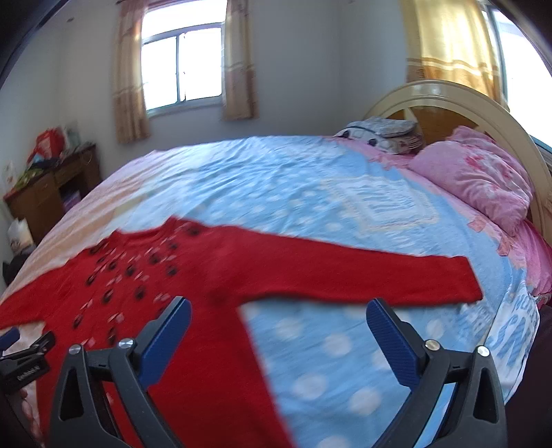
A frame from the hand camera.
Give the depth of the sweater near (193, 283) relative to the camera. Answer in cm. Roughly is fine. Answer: It's 28 cm away.
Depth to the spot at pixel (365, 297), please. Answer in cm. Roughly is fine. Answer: 26 cm.
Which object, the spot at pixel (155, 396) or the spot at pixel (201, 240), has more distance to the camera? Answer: I think the spot at pixel (201, 240).
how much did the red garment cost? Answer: can't tell that from the photo
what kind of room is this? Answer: it looks like a bedroom, with a big bed taking up most of the view.
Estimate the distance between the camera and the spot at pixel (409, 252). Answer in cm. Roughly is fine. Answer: It's about 33 cm away.
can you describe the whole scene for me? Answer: a red long-sleeved garment is spread out on a bed with a blue and white patterned cover, and blue gripper fingers show at the bottom. there's a pink pillow by a curved wooden headboard. behind the bed are windows with light curtains, and a dark wooden cabinet stands on the left.
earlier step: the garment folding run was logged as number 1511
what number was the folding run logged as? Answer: the folding run was logged as number 1511.
